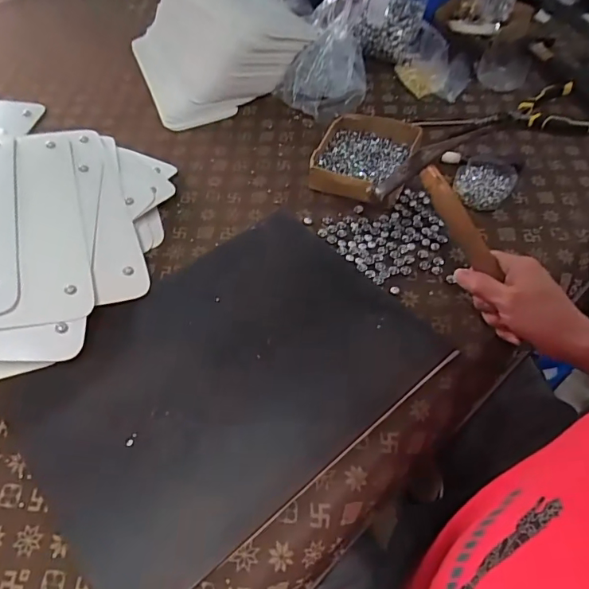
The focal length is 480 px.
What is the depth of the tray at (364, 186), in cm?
68.3
